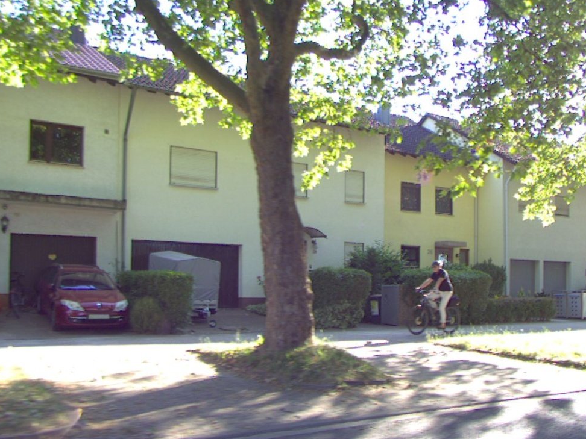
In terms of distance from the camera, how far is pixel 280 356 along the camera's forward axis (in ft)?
26.7

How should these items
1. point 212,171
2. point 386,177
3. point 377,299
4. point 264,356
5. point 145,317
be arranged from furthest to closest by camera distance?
1. point 386,177
2. point 212,171
3. point 377,299
4. point 145,317
5. point 264,356

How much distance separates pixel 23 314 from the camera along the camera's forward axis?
15553mm

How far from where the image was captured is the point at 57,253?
18.0m

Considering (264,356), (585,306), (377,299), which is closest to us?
(264,356)

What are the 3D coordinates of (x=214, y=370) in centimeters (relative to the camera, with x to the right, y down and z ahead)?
(-113, 207, 832)

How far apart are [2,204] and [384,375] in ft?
43.6

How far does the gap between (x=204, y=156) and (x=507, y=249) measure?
15595 millimetres

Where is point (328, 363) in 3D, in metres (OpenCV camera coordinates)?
(0.48, 1.85, 7.78)

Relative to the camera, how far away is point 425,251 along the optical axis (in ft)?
89.9

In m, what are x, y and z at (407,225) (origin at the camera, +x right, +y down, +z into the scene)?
(5.16, 0.27, 26.91)

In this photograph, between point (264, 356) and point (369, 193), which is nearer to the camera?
point (264, 356)

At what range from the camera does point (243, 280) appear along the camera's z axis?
2093 centimetres

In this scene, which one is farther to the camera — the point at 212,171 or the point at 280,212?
the point at 212,171

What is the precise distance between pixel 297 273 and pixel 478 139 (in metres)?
5.43

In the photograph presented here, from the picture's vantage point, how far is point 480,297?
799 inches

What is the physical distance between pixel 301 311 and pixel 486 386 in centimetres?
272

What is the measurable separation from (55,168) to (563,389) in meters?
15.1

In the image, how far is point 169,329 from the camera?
46.7ft

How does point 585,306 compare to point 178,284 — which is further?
point 585,306

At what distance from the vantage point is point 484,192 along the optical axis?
2873 centimetres

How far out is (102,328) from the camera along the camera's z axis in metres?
14.2

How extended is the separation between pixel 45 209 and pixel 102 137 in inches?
110
